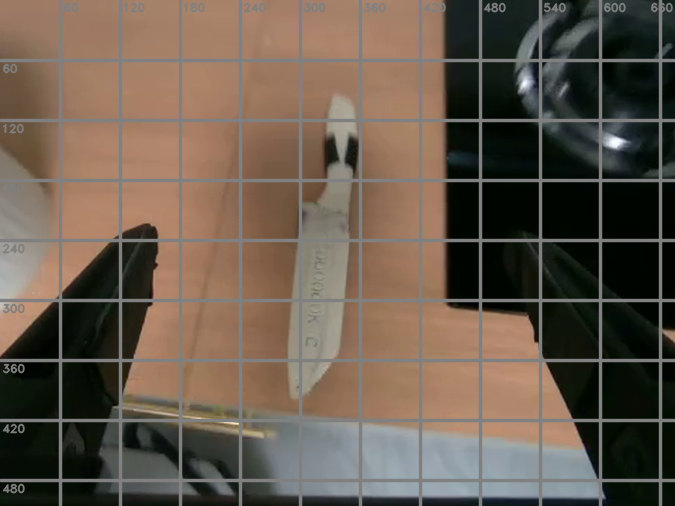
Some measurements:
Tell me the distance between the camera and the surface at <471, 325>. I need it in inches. Approximately 15.4 inches.
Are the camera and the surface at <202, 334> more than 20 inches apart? no
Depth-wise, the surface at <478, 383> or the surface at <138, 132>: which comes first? It looks like the surface at <478, 383> is nearer.
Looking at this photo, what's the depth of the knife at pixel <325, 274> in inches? About 15.2 inches from the camera.
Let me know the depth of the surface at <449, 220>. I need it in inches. It's about 16.9 inches away.
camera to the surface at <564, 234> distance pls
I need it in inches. Looks like 17.0 inches.
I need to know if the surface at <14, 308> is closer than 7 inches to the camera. no
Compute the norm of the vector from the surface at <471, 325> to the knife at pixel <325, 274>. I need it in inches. 5.0 inches
